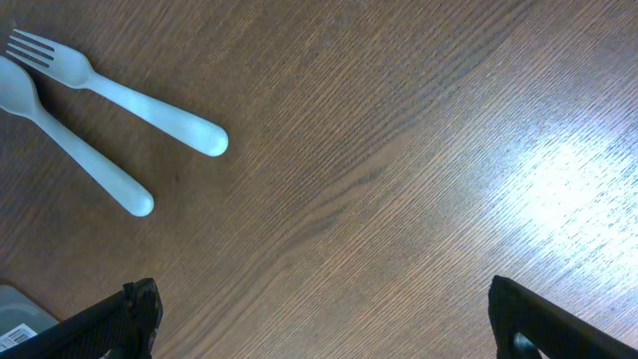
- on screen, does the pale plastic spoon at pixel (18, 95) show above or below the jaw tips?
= above
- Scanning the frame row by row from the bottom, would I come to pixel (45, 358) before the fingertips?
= yes
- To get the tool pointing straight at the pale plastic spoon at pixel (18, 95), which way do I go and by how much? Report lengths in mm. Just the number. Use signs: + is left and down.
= (213, -30)
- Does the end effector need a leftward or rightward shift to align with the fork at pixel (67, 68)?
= left
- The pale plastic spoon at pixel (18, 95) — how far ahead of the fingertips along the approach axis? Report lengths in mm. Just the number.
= 158
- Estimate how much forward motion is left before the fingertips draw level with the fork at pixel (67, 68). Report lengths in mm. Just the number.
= 162
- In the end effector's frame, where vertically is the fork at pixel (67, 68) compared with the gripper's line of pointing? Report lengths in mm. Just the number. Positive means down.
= -48
